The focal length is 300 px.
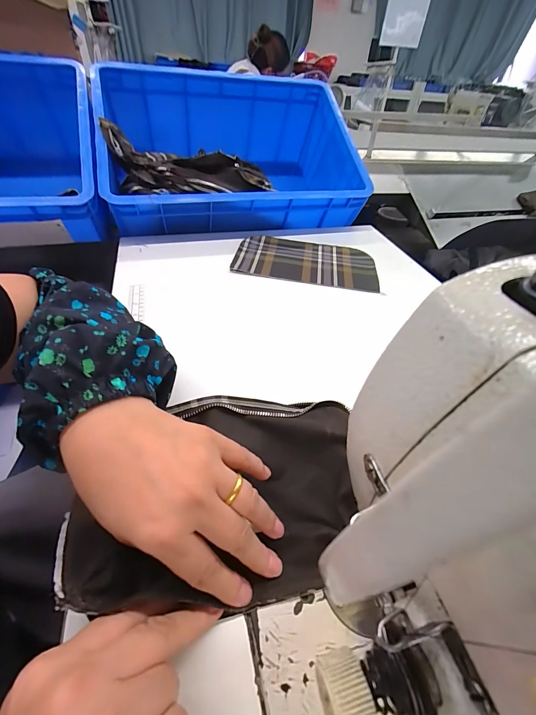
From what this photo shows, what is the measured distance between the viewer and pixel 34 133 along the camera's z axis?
24.30 inches

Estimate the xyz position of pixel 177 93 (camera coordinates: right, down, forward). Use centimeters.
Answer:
(-19.1, -55.7, 62.3)

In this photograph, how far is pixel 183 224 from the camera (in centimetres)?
56.2

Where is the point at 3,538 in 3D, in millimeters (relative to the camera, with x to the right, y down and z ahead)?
(-288, 198, 323)

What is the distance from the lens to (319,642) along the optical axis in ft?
0.62

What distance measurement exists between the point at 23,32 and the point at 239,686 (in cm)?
105.9

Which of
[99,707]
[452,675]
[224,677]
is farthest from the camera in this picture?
[224,677]

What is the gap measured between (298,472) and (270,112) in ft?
2.76

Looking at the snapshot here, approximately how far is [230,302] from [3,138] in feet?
1.97

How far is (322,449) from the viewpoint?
0.849 ft

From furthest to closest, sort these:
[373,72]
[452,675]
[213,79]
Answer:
1. [373,72]
2. [213,79]
3. [452,675]

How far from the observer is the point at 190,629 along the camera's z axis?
0.17 meters

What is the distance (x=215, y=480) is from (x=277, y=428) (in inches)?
4.09

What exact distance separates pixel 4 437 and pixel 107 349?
63.9 centimetres

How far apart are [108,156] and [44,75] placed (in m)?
0.20

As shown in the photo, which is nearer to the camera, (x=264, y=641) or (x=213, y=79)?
(x=264, y=641)

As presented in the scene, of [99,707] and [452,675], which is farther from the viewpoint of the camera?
[99,707]

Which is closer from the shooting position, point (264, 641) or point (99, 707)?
point (99, 707)

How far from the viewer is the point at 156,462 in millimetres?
174

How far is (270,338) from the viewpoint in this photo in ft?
1.82

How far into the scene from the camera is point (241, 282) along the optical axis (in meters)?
0.51

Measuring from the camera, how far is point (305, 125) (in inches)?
29.74

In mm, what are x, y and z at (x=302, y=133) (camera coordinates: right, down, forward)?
(92, -589, 778)
